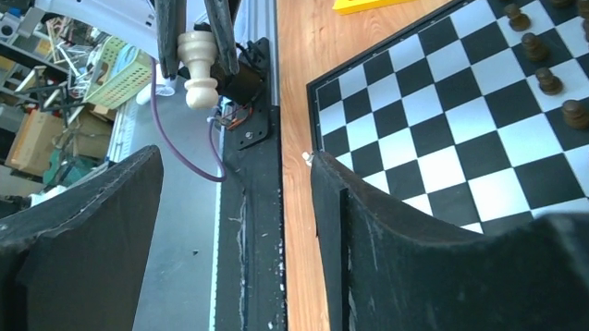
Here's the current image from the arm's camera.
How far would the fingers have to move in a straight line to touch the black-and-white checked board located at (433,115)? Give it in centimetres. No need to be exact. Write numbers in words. thirty centimetres
